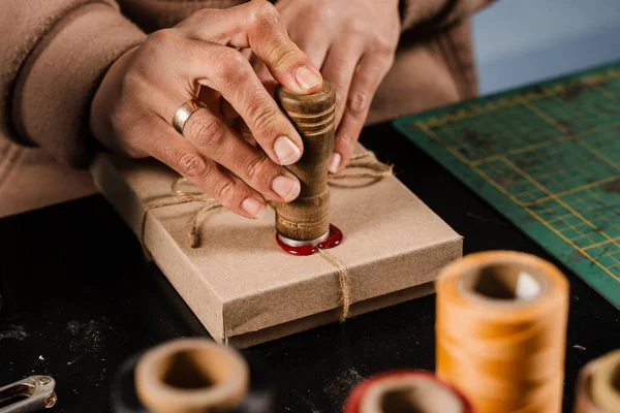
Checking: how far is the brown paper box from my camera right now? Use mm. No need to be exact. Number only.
657
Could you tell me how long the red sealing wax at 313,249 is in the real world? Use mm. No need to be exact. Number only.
30
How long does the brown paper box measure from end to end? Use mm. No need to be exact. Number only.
163
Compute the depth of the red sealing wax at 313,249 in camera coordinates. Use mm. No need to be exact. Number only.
676
